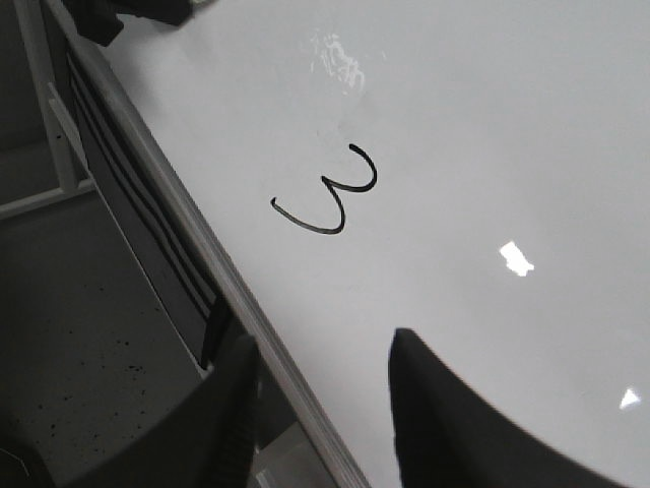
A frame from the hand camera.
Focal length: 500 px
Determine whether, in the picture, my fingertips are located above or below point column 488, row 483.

Above

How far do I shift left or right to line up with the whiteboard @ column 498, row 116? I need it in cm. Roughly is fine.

Right 10 centimeters

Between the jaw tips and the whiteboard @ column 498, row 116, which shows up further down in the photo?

The jaw tips

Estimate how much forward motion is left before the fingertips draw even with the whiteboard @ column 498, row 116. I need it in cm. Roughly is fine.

19 centimeters

